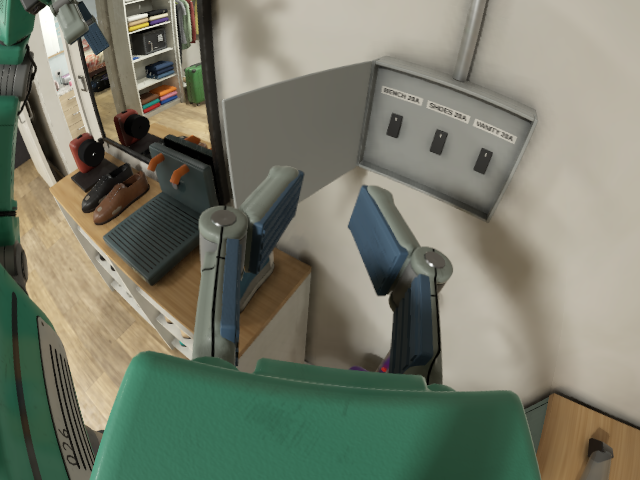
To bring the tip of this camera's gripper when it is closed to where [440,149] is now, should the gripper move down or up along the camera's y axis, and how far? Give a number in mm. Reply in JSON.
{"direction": "up", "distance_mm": 134}

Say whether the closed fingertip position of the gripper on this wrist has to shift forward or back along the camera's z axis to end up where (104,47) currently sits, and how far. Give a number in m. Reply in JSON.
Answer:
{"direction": "forward", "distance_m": 0.161}

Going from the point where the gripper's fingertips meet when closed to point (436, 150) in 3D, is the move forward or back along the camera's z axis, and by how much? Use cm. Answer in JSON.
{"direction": "forward", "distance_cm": 34.3}

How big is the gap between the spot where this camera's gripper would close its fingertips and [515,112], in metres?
0.39

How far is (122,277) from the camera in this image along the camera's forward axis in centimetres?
105.1

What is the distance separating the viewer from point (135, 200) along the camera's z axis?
107.8 cm

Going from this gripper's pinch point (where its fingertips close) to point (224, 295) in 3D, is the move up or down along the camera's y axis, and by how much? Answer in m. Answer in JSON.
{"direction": "down", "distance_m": 0.024}

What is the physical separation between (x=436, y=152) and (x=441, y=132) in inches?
1.36

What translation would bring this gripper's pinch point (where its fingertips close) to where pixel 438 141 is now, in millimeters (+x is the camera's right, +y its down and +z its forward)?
(186, -146, 334)

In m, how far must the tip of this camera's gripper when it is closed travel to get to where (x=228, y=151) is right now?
0.23

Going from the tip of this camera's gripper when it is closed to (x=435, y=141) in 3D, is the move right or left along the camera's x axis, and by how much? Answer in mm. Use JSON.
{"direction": "right", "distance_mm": 182}

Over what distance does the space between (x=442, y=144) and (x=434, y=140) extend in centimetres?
1.4

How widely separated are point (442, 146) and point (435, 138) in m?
0.02

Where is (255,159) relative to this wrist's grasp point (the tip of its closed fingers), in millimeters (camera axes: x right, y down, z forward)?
(-78, -83, 228)

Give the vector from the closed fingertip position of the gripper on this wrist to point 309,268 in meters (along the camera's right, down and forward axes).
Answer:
(-0.034, 0.095, 0.800)

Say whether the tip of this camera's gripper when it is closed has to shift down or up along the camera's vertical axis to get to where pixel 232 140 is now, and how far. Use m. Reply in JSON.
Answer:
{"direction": "up", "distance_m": 0.093}

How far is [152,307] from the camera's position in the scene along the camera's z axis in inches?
50.19

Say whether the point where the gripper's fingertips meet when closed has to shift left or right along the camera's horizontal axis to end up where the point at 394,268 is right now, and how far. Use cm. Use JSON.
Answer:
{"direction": "right", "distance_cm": 2.2}

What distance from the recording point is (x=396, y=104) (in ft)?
1.53

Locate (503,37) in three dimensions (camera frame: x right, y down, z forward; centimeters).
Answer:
(26.6, -29.4, 33.6)
